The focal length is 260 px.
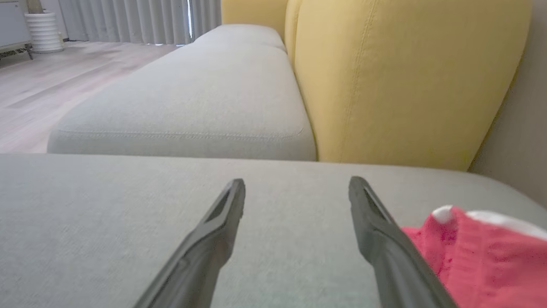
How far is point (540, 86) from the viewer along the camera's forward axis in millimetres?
361

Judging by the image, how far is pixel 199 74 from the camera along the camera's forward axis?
77.2 cm

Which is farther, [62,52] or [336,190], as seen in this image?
[62,52]

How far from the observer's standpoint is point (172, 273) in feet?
0.22

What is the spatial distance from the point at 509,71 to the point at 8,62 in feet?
11.38

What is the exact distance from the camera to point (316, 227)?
0.25 m

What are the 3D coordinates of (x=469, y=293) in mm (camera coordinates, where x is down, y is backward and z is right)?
(74, -125, 104)

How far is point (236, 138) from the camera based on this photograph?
1.733ft

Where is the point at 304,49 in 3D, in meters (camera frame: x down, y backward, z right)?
(-0.388, -0.982, 0.115)

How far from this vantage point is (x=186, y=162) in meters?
0.36

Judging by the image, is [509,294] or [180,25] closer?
[509,294]

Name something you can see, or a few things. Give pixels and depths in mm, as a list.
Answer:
- garment (509,277): 129 mm
- wooden floor (8,97): 1626 mm

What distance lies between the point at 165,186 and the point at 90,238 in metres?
0.09

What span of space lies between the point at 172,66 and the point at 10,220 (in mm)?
716

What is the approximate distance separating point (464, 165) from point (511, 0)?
0.28m

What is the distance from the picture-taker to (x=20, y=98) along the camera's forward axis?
162.2cm

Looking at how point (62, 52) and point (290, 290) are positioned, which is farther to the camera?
point (62, 52)

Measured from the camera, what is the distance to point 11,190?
0.29 metres
